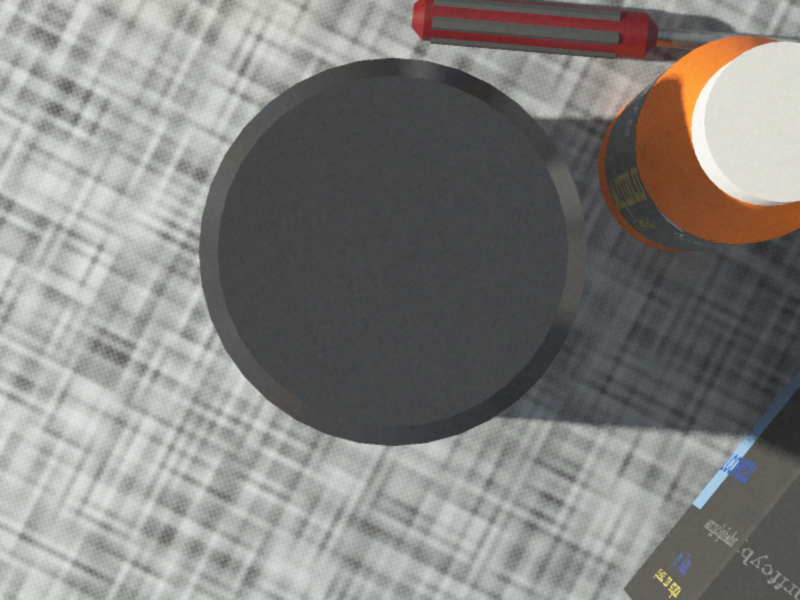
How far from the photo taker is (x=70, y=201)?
16.54 inches

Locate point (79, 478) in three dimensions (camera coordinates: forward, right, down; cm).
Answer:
(42.0, -8.2, 4.5)

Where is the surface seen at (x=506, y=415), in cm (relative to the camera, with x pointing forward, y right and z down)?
(42.0, 2.7, 2.9)

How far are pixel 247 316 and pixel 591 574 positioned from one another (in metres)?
0.15

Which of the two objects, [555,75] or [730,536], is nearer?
[730,536]

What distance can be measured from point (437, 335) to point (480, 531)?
12.3cm

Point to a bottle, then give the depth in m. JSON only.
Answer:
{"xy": [709, 149], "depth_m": 0.308}

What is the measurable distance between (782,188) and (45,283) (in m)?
0.20

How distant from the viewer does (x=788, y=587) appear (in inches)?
14.10

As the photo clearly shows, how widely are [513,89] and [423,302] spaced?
0.12 metres

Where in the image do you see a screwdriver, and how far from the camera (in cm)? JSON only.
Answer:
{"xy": [553, 28], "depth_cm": 40.7}

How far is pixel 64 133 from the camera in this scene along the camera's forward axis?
1.378ft

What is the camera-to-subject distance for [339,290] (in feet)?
1.02

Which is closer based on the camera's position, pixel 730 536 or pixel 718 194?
pixel 718 194

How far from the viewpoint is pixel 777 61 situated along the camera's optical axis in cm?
30.8

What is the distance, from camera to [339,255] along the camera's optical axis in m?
0.31

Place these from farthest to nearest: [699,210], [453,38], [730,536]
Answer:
[453,38]
[730,536]
[699,210]

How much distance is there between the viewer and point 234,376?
420 mm

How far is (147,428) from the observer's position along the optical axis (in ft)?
1.38
